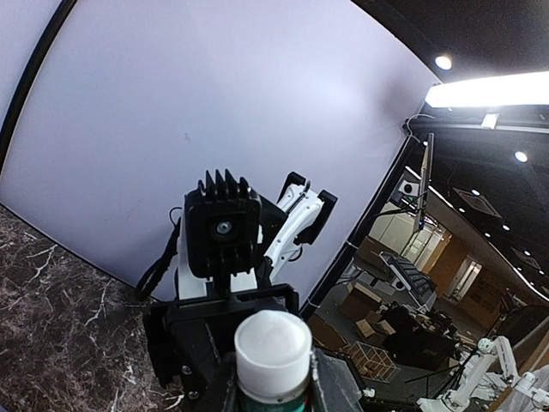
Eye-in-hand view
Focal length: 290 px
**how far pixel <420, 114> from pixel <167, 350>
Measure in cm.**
76.4 cm

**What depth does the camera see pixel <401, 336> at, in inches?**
117.7 in

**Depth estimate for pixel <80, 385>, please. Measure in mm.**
340 mm

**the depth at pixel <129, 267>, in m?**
0.731 m

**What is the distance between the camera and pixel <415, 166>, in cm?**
74.7 cm

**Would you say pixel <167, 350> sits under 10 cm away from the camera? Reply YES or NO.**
NO

